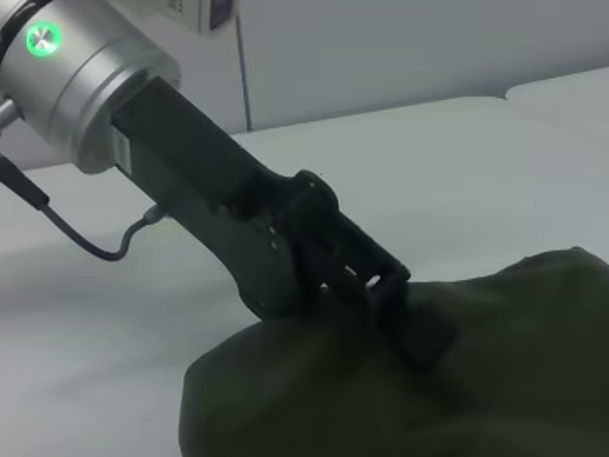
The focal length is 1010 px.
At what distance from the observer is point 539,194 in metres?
0.630

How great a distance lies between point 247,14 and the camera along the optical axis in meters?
0.763

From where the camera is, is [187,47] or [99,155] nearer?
[99,155]

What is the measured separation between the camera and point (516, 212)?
0.605 meters

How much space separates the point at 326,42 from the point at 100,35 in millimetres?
402

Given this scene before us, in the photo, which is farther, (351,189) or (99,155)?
(351,189)

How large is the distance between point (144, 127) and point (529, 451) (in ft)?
0.635

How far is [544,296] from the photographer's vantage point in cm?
48.1

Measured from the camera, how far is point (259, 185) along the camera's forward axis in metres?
0.403

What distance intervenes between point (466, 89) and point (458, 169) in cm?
19.0

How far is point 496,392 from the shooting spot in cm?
40.9

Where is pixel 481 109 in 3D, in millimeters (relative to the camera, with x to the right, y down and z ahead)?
(141, -95, 804)

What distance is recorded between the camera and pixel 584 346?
17.26 inches

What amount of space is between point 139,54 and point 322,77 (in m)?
0.403

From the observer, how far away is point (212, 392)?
428 millimetres

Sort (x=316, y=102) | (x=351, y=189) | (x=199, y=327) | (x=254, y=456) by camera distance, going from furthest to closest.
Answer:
1. (x=316, y=102)
2. (x=351, y=189)
3. (x=199, y=327)
4. (x=254, y=456)

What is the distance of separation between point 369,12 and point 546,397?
46.0 centimetres

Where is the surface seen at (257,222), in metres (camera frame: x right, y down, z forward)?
(-0.019, -0.002, 0.404)

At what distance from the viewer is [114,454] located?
1.360ft

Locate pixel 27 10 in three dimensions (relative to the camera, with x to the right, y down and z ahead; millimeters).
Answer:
(-109, -86, 407)

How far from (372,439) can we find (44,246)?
0.995ft

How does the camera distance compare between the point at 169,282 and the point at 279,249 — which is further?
the point at 169,282

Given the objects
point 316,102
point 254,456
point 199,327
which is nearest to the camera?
point 254,456
